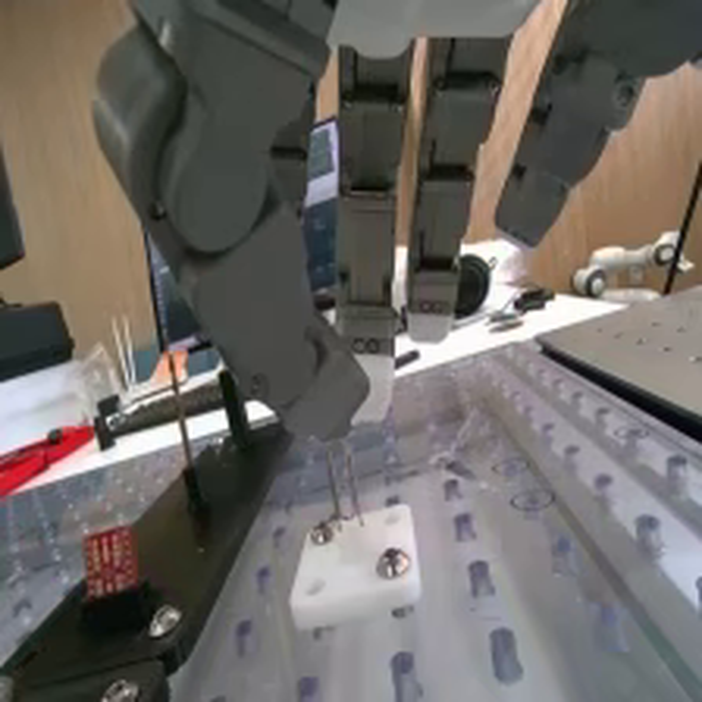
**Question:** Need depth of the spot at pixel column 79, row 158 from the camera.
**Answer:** around 276.3 cm

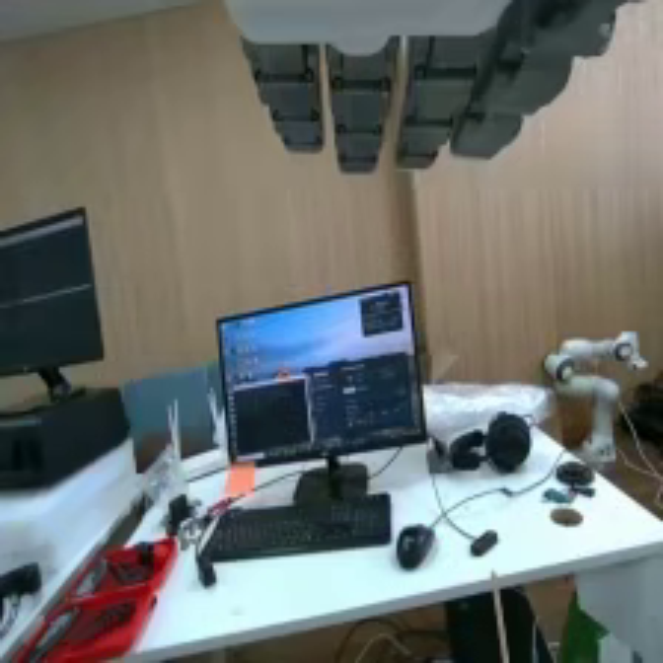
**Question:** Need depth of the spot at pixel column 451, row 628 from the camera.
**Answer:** around 103.1 cm

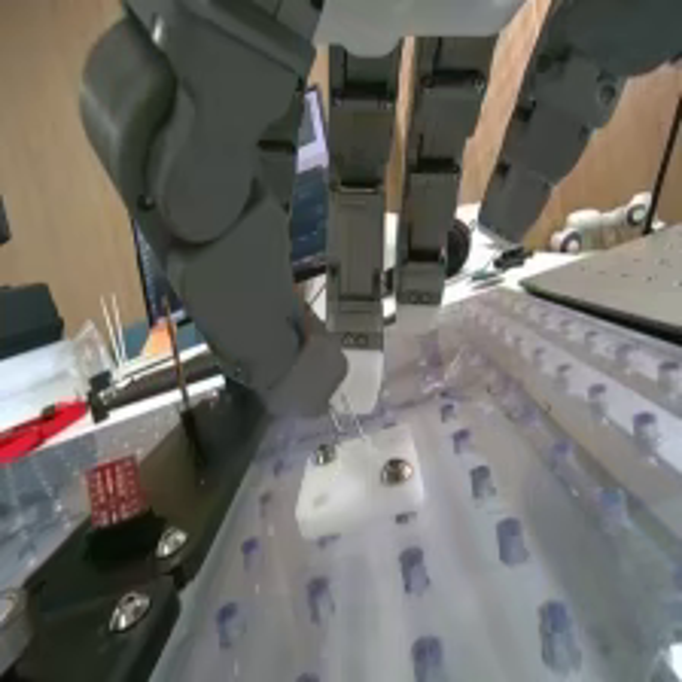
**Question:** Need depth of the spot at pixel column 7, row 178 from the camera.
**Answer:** around 274.2 cm

